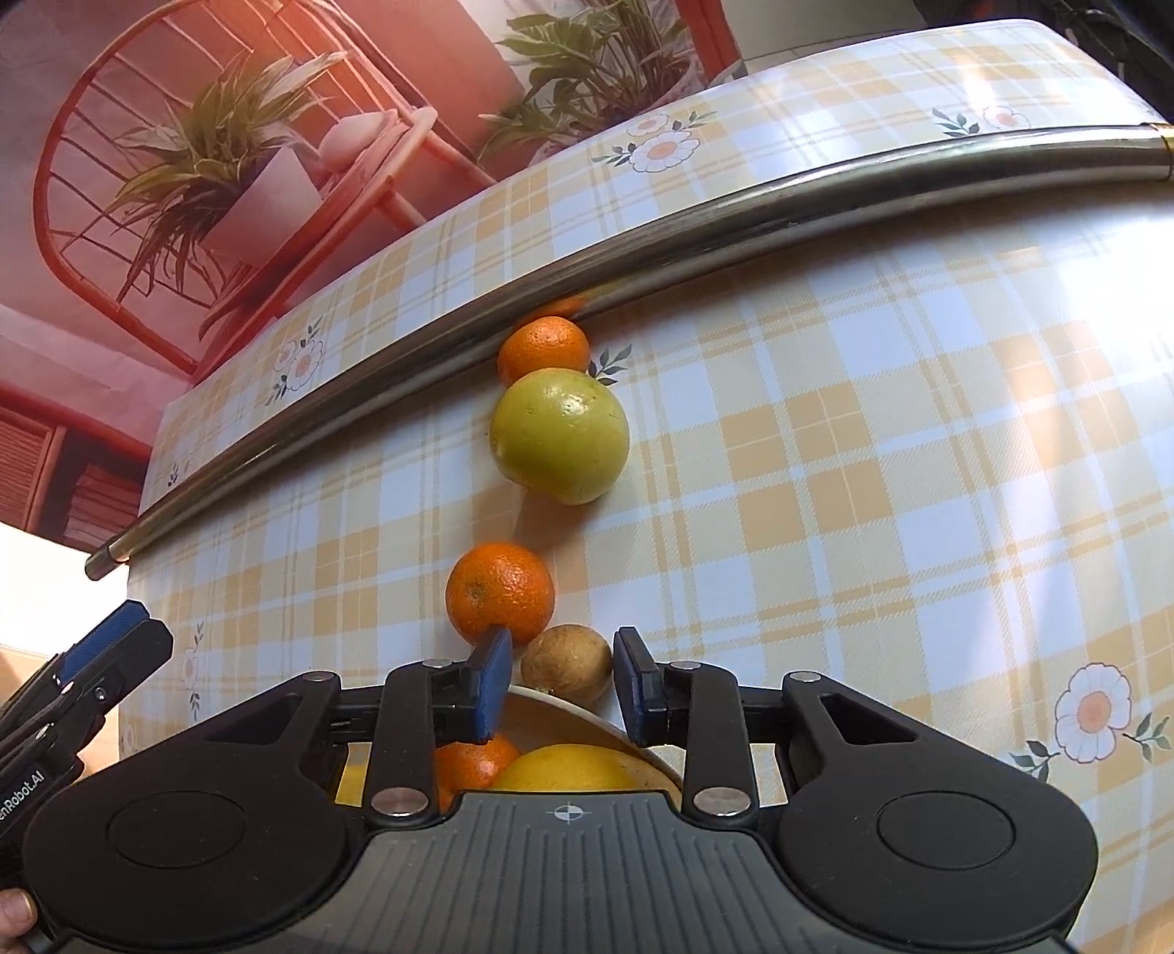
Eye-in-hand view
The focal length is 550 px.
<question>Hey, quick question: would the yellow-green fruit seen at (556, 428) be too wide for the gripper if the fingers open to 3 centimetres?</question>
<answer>yes</answer>
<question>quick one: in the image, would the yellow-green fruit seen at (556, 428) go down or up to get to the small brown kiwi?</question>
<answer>down</answer>
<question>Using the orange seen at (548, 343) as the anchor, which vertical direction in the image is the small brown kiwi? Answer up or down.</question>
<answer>down</answer>
